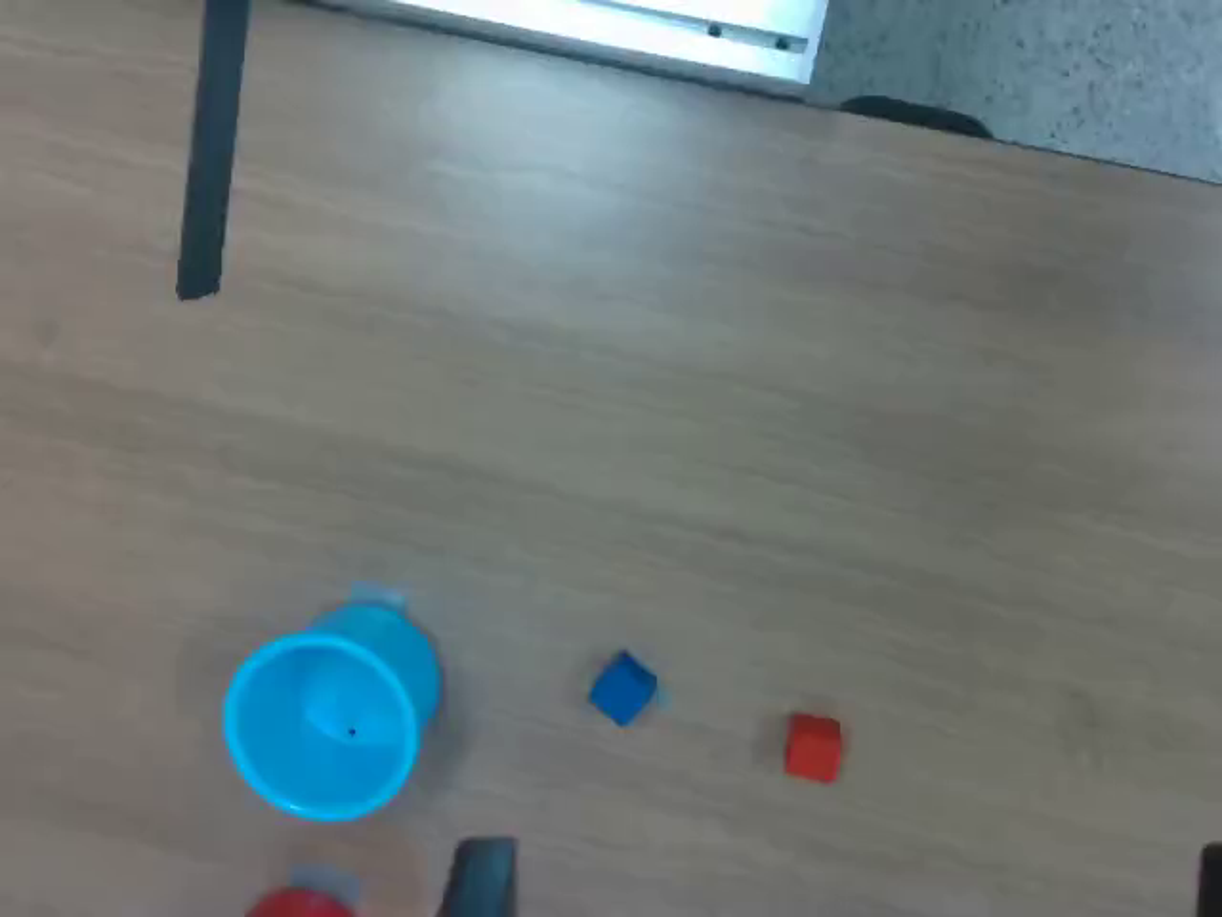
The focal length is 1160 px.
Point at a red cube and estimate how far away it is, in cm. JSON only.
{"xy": [816, 747], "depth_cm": 60.2}
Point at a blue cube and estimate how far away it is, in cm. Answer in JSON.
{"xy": [621, 688], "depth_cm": 61.0}
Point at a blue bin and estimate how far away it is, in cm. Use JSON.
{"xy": [329, 711], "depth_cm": 65.3}
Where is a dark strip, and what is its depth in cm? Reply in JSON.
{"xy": [210, 153], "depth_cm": 60.5}
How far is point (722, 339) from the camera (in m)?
0.591
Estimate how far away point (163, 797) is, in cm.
68.6
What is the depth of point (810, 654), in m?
0.619
